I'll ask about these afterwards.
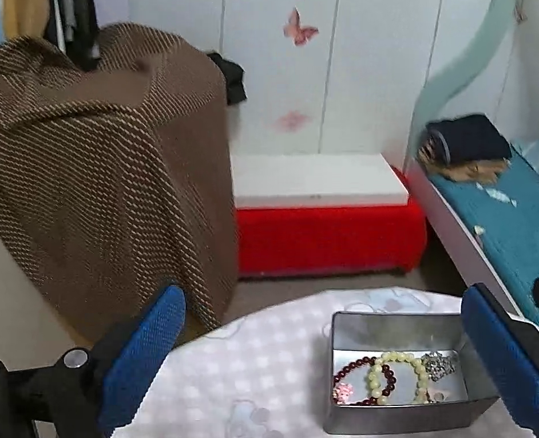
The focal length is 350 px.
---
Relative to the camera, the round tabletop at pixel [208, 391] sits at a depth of 303 millimeters.
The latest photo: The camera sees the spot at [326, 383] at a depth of 300 millimeters.
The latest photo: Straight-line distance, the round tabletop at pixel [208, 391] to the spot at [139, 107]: 434 millimeters.
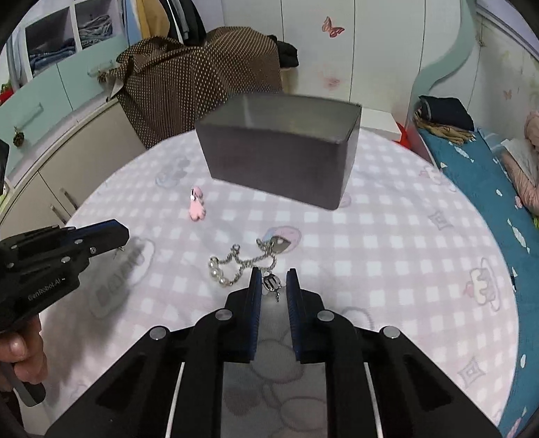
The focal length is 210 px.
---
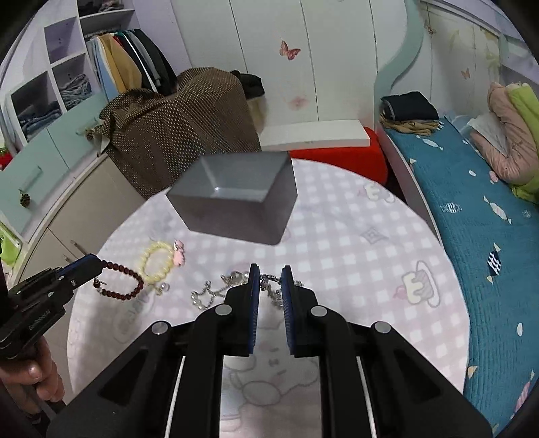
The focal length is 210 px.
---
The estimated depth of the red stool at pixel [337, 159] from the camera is 1028 millimeters.
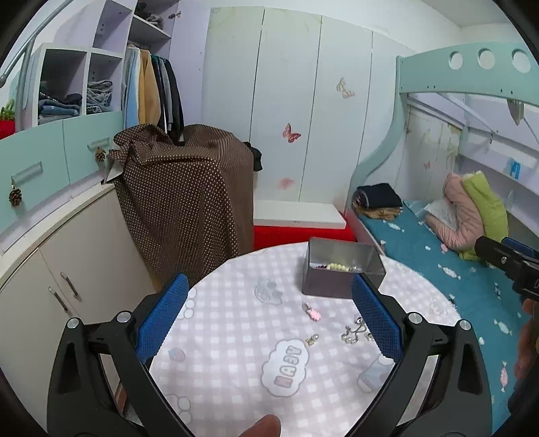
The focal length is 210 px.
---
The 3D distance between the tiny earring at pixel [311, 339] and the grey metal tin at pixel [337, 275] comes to 114 millimeters.
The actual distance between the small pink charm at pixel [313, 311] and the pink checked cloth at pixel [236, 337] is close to 132 millimeters.
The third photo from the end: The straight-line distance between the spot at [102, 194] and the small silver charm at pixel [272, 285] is 288 millimeters.
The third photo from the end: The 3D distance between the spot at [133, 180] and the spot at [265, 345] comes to 272 millimeters.
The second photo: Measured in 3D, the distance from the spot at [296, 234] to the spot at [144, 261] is 138 millimeters.
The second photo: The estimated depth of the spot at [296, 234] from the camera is 171 millimeters.
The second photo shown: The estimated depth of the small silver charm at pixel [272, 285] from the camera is 145 millimeters.
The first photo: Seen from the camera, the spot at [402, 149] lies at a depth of 1383 millimeters.
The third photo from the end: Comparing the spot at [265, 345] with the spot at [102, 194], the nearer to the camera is the spot at [265, 345].
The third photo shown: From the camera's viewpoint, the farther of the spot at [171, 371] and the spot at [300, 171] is the spot at [300, 171].
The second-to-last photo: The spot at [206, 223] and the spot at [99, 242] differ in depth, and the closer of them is the spot at [206, 223].
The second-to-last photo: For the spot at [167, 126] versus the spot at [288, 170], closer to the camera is the spot at [288, 170].
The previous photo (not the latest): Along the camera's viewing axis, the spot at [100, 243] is 662 millimeters out.
